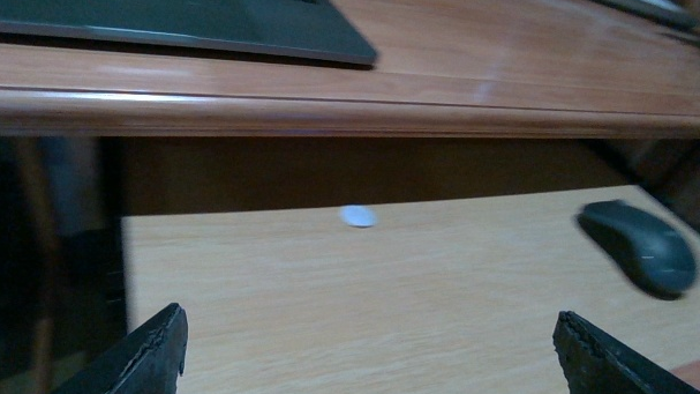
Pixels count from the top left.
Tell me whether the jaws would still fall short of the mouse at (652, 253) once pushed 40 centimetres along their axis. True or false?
False.

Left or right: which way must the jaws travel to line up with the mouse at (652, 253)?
Right.

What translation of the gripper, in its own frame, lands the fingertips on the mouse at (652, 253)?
23.7 centimetres to the right, 12.1 centimetres down, 21.4 centimetres forward.

